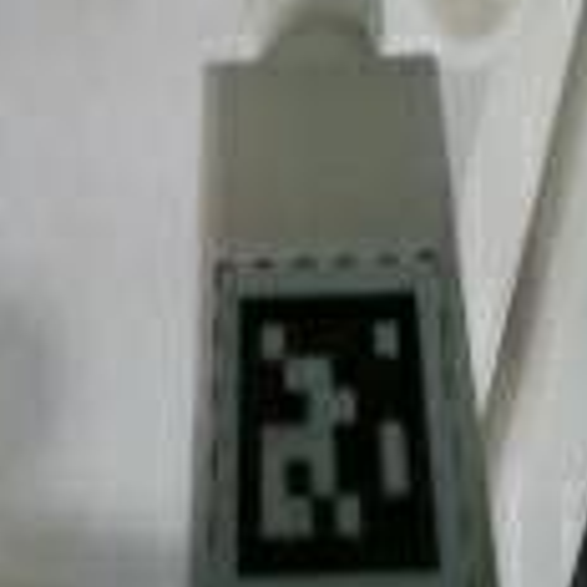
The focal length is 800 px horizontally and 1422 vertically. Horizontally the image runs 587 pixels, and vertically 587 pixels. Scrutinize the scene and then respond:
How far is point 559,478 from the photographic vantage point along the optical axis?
7.89 inches

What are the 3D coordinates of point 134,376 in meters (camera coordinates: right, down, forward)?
(-0.043, 0.013, 0.216)

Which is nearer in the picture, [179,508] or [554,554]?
[554,554]

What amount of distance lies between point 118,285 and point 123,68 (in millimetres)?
33

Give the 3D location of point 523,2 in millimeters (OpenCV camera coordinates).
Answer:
(51, -37, 181)

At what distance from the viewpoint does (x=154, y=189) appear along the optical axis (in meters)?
0.203

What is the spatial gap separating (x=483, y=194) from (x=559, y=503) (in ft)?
0.158

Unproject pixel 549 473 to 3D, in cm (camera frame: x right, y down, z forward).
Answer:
(6.4, 2.5, 20.0)

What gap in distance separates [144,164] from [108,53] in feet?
0.058

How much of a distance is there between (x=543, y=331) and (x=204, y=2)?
92mm

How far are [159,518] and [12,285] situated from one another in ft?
0.179

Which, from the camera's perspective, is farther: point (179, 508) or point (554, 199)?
point (179, 508)

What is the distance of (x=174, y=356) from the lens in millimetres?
215

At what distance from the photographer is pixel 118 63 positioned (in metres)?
0.194

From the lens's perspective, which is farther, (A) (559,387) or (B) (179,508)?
(B) (179,508)

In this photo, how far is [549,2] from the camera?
18.6 centimetres

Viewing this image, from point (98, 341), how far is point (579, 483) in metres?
0.126

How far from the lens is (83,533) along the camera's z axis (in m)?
0.225

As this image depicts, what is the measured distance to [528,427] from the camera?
197mm

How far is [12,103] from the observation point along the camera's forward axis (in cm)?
19.4

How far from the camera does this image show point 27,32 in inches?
7.47
